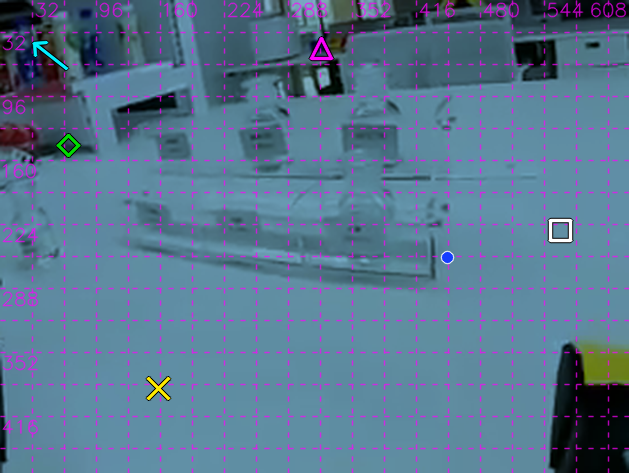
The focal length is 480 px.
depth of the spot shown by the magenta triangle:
293.9 cm
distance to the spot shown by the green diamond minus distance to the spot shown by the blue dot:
65.6 cm
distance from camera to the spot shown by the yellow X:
28.9 cm
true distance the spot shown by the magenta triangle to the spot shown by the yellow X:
296.7 cm
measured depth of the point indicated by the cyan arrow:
105.7 cm
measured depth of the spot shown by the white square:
38.9 cm
